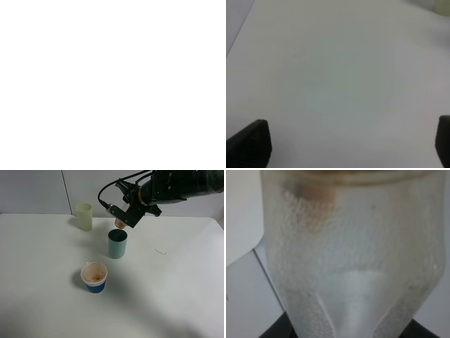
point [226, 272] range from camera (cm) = 34.9
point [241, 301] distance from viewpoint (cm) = 36.2
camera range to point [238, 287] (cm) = 36.8
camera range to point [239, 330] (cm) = 34.0
